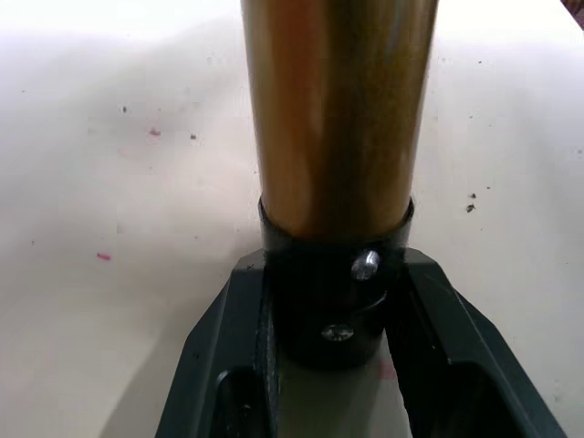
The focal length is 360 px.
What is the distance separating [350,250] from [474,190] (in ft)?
0.342

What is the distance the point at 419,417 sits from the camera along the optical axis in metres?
0.068

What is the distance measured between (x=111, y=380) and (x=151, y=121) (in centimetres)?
12.1

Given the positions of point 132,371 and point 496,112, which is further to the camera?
point 496,112

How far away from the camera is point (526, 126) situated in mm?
181

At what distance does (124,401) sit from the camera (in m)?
0.085

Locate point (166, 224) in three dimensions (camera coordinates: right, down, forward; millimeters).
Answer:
(-44, 2, 125)

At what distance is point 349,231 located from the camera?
0.061 meters

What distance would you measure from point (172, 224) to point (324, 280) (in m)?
0.075

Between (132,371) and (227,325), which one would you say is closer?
(227,325)

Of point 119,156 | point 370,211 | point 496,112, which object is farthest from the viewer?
point 496,112

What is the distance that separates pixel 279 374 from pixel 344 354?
0.017 meters

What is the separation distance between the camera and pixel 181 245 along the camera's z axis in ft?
0.387

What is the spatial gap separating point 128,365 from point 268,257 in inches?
1.95

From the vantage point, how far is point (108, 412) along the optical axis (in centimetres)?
8.4

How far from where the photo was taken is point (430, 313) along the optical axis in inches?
2.53

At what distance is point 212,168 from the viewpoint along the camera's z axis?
147 millimetres

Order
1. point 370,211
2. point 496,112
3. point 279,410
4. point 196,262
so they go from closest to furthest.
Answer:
point 370,211 < point 279,410 < point 196,262 < point 496,112

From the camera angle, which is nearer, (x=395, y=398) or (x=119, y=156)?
(x=395, y=398)

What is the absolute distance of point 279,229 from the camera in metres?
0.067

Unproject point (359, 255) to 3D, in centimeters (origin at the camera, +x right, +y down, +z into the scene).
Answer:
(1.1, 0.6, 6.3)

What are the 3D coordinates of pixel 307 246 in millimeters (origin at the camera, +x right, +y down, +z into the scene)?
(2, 5, 64)

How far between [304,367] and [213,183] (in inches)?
3.11
